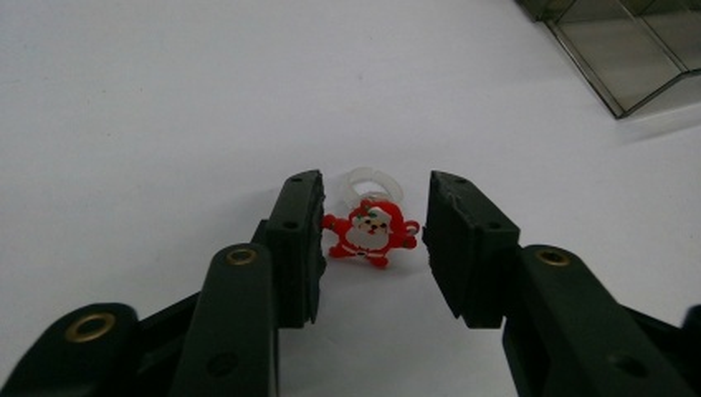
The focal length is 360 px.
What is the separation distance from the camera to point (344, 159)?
0.435 feet

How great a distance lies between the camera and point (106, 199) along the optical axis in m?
0.108

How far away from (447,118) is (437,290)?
75mm

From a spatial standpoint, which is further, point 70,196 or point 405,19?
point 405,19

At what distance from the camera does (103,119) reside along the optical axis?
0.120m

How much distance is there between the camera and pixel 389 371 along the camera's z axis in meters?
0.101

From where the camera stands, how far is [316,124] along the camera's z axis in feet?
0.451

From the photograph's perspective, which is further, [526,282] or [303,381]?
[303,381]

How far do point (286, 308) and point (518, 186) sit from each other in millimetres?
109

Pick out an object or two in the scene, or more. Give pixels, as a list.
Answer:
- small red santa ring (369, 232)

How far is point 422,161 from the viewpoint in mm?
139

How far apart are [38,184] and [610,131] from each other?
22.9 centimetres

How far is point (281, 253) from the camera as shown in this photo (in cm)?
7.2

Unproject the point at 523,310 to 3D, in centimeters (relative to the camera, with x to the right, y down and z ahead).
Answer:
(3.3, 2.1, 6.7)

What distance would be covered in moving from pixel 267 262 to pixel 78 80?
4.49 inches

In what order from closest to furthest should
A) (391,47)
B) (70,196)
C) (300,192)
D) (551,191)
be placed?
(300,192) → (70,196) → (551,191) → (391,47)

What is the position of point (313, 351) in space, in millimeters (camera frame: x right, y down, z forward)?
(-10, 43, 100)

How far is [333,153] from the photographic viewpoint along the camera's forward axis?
133mm
